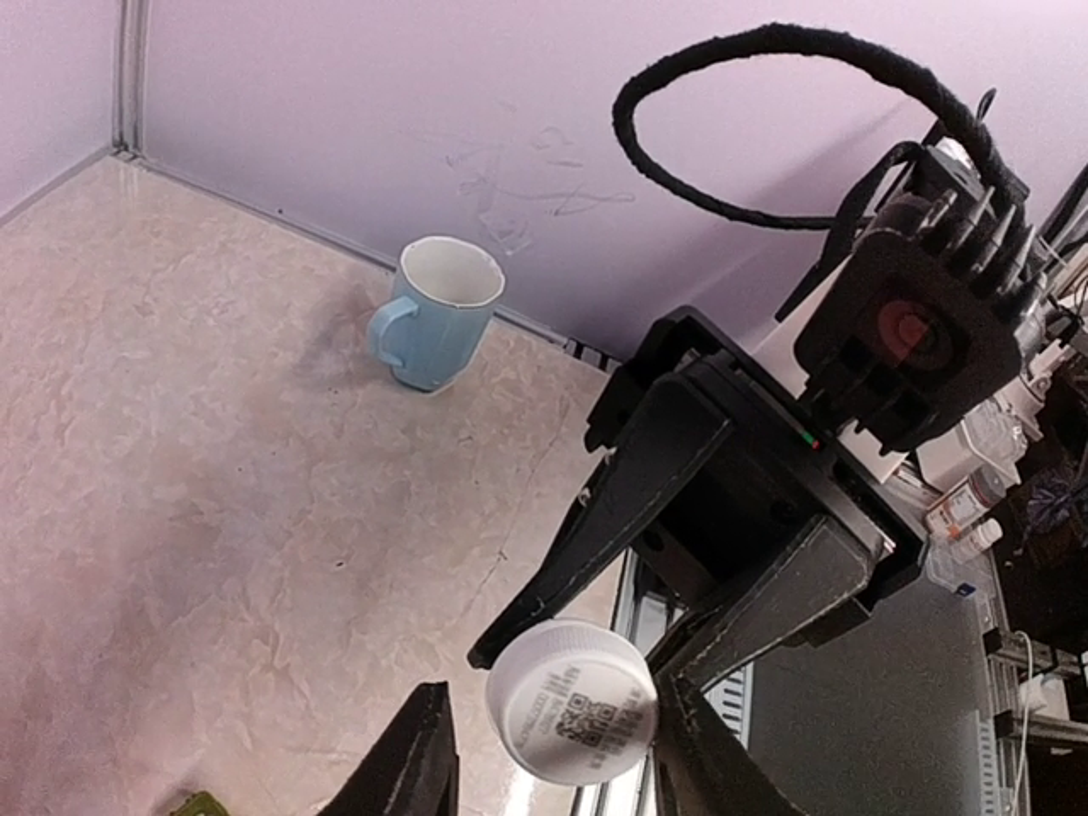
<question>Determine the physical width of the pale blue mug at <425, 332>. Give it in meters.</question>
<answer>around 0.07 m</answer>
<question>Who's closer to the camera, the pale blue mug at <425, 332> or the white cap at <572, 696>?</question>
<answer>the white cap</answer>
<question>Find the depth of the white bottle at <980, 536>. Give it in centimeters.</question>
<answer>around 63 cm</answer>
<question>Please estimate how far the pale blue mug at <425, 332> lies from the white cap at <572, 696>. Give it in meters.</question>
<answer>around 0.38 m</answer>
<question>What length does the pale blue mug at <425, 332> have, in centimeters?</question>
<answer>around 13 cm</answer>
